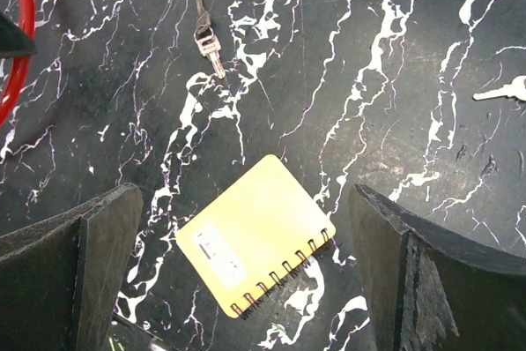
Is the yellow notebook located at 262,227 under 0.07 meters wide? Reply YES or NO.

NO

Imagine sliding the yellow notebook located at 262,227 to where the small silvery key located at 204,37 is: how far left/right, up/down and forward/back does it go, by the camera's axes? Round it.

0.05 meters left; 0.16 meters up; 0.04 meters forward

